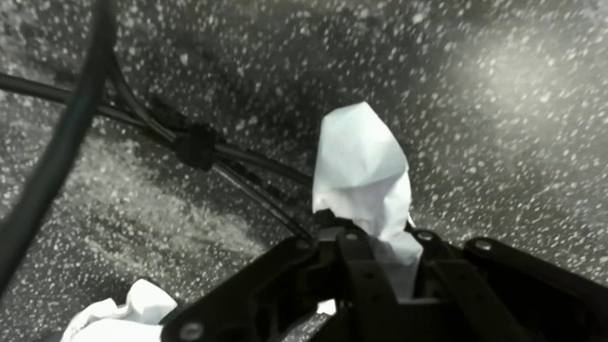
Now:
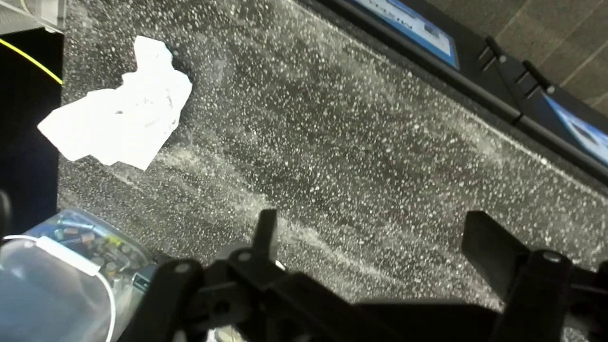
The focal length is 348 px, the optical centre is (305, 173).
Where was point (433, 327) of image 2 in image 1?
on the gripper
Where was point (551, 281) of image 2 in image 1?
on the gripper
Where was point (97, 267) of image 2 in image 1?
out of view
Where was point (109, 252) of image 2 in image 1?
out of view
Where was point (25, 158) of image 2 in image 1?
out of view
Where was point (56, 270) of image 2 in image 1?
out of view
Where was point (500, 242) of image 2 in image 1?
on the gripper
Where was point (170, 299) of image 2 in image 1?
on the gripper
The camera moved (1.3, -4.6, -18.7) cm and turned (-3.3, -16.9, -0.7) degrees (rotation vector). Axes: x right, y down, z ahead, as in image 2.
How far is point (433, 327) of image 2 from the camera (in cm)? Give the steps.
In image 1: it moves with the camera, so can't triangulate
Depth by eye ≈ 8.2 cm
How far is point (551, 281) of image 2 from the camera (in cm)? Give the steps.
In image 1: it moves with the camera, so can't triangulate
Depth by eye ≈ 9.1 cm
